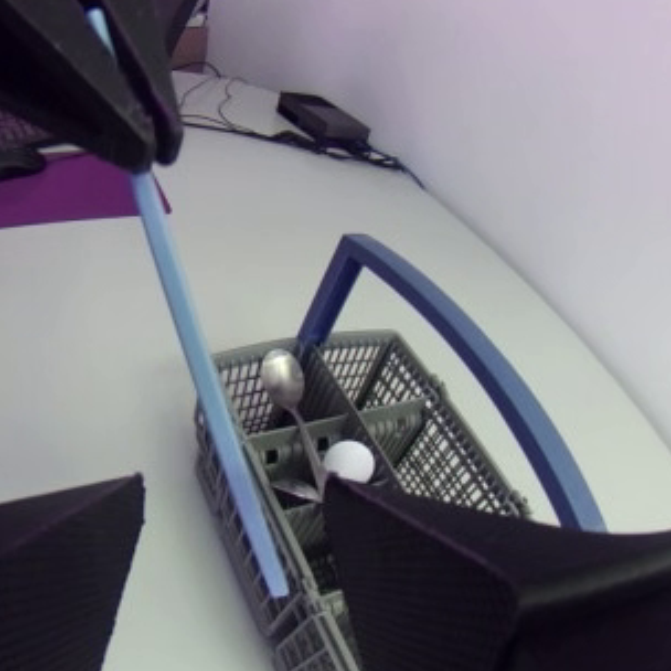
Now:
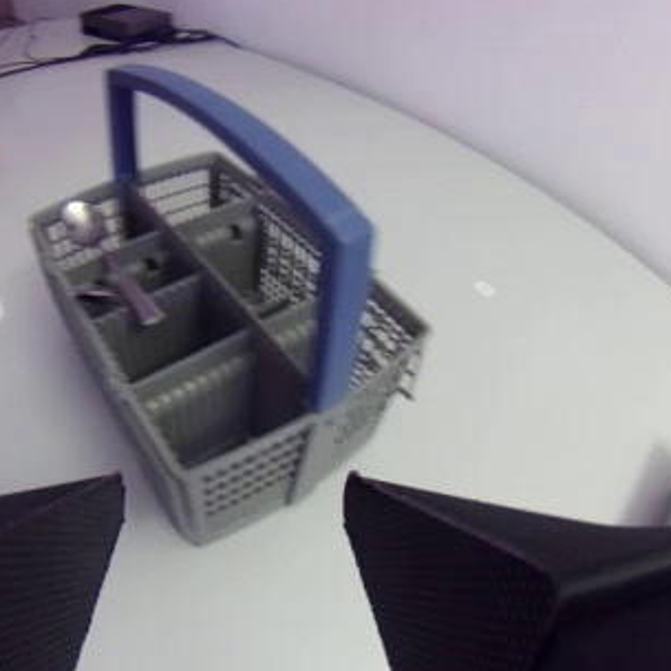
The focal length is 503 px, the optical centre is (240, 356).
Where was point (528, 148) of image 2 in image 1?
[660, 390]
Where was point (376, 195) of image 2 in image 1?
hidden
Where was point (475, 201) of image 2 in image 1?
[603, 432]
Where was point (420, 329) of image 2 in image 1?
hidden
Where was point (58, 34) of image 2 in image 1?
[254, 103]
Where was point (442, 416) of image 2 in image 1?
hidden
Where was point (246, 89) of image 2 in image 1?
[427, 241]
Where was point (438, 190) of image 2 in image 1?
[576, 412]
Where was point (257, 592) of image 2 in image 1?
out of view
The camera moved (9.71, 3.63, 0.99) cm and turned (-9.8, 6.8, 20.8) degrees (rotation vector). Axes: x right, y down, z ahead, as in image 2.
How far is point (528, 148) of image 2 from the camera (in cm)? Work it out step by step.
Match in image 1: (660, 390)
Lens distortion: too large to triangulate
Depth ≈ 56.3 cm
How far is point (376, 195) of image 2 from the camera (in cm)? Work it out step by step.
Match in image 1: hidden, so can't triangulate
Depth ≈ 53.0 cm
